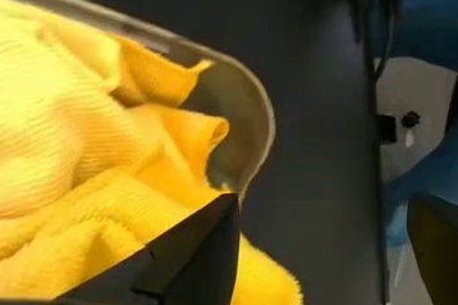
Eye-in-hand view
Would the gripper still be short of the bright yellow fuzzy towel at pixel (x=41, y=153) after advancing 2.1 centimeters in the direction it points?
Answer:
Yes
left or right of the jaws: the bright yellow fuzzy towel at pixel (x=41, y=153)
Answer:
Left
